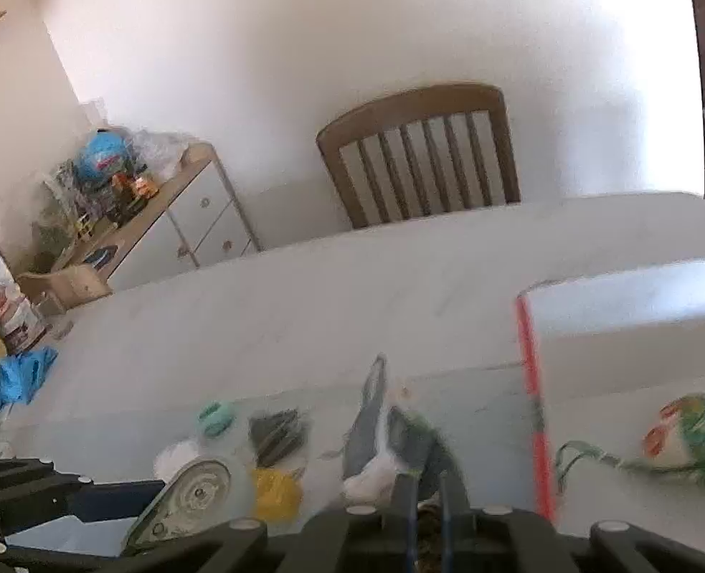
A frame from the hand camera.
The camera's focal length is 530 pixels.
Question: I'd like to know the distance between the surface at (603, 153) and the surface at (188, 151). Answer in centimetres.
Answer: 109.5 centimetres

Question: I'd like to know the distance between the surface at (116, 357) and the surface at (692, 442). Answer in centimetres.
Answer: 71.2 centimetres

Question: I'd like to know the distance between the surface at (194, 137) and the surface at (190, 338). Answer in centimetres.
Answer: 90.9 centimetres

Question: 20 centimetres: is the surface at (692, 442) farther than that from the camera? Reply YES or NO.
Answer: YES

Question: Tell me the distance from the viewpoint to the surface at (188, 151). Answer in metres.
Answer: 1.401 metres

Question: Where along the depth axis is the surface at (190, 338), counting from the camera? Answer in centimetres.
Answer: 67.6 centimetres

